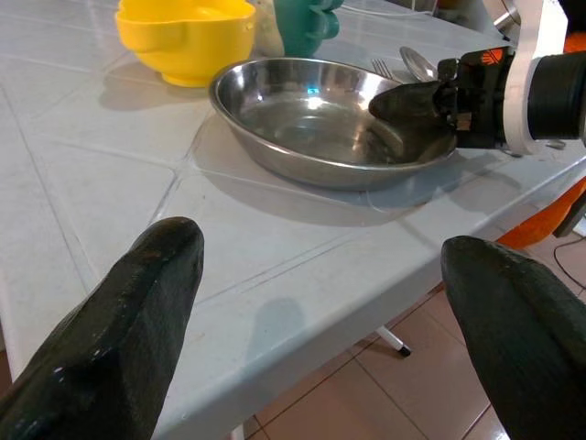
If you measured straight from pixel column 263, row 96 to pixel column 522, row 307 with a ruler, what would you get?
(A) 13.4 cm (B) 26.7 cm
(B)
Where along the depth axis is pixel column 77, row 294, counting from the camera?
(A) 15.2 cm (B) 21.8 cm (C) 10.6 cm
(A)
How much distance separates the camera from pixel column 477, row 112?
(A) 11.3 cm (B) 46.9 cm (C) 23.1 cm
(C)
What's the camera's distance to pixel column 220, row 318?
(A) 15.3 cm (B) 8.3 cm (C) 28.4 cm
(A)
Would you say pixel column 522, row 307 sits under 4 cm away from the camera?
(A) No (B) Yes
(A)
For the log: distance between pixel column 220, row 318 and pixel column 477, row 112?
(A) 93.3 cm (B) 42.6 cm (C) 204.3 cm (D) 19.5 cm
(D)
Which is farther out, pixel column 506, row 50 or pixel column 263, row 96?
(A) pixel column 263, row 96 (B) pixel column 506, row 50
(A)
